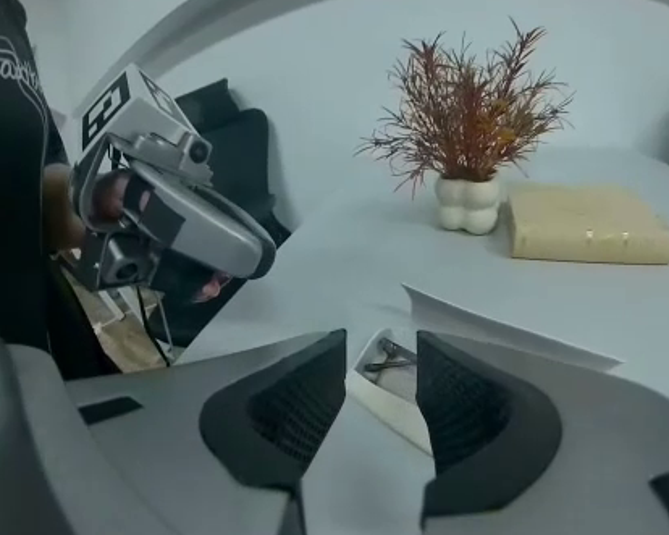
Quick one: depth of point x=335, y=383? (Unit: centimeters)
10.8 centimeters

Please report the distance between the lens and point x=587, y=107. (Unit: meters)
0.417 meters

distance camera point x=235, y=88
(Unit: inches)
32.7 inches

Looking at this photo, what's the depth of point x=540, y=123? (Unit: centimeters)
18.4 centimeters

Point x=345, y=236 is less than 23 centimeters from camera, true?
No

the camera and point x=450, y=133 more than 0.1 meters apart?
Yes

